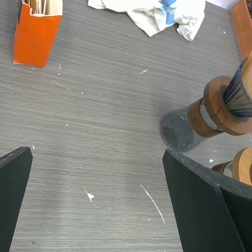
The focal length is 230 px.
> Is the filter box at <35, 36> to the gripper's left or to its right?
left
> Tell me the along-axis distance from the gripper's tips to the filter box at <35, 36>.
0.246 m
